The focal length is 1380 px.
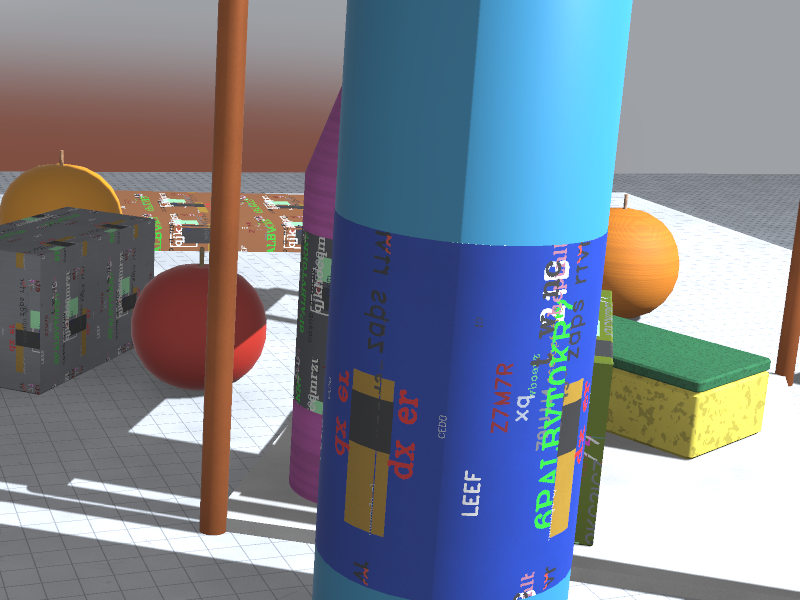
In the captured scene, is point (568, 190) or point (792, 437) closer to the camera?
point (568, 190)

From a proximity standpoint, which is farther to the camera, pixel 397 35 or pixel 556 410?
pixel 556 410

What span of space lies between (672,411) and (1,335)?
1.129 feet

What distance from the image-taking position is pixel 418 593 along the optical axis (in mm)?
431

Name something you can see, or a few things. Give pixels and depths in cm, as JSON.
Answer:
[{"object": "box", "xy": [69, 293], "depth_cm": 72.9}]

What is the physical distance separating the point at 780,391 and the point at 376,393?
17.11 inches

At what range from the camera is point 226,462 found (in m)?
0.558

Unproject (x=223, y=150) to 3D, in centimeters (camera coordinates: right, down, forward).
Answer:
(-6.7, -5.7, 52.4)

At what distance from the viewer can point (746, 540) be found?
0.581 metres

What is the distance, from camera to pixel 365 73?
16.10 inches

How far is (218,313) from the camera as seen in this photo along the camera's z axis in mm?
540

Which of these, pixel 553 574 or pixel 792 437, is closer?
pixel 553 574

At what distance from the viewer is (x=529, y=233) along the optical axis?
40.4 cm

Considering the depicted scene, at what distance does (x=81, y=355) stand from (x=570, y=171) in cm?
41.7

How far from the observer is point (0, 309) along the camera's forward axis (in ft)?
2.334

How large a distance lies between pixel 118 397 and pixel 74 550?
188 mm

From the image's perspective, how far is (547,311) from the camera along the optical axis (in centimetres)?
41.4

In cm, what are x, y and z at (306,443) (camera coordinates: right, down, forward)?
(-4.0, 6.1, 58.6)
